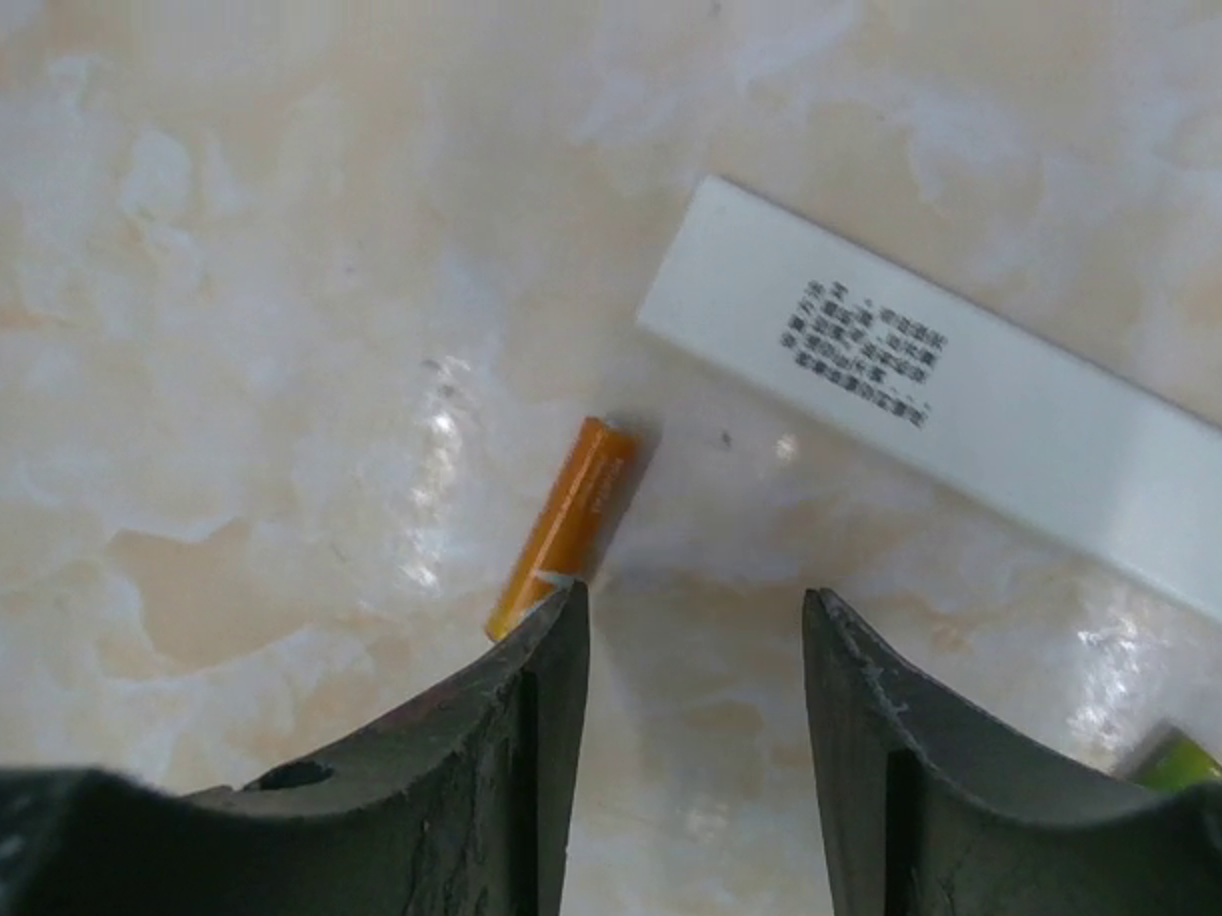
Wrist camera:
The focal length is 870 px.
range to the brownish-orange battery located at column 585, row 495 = 6 inches
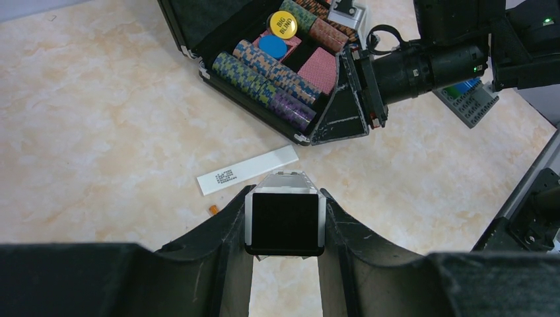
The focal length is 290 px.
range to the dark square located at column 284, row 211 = 4 inches
